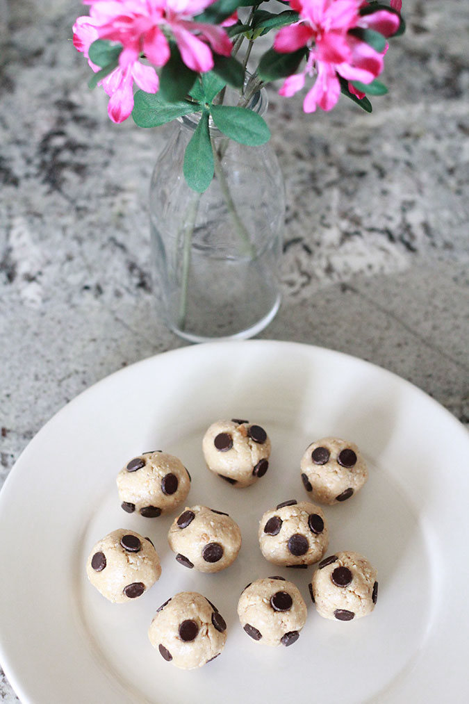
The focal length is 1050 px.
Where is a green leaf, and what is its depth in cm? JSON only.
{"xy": [199, 158], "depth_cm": 45.4}
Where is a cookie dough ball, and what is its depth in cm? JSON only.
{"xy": [188, 631], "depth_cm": 44.9}
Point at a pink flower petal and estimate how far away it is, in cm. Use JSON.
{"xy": [193, 50], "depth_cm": 37.4}
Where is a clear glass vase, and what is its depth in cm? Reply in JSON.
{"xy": [217, 235], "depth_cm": 55.9}
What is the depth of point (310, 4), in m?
0.380
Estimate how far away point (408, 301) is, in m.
0.610
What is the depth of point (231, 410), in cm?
53.6
